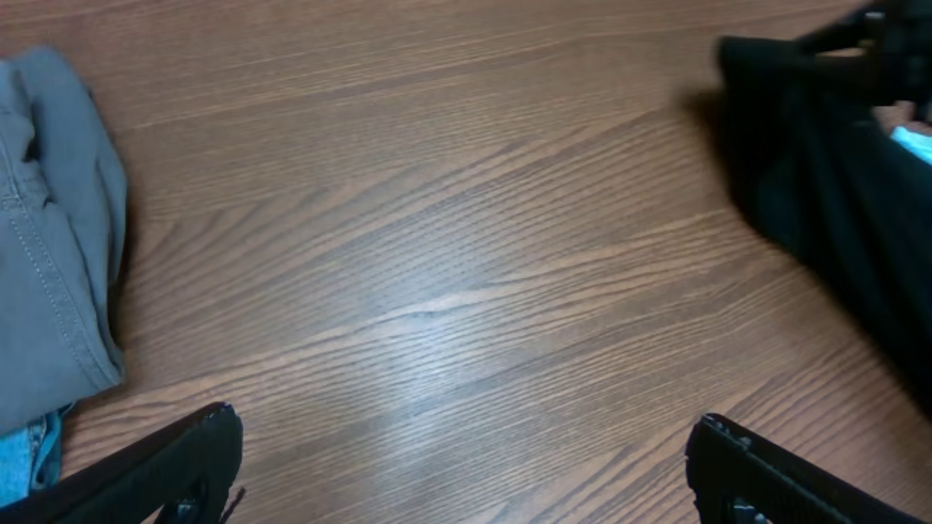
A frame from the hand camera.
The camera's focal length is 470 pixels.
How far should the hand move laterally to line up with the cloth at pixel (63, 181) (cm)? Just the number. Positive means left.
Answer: +25.3
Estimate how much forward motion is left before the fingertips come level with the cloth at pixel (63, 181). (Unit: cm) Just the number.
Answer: 21.5
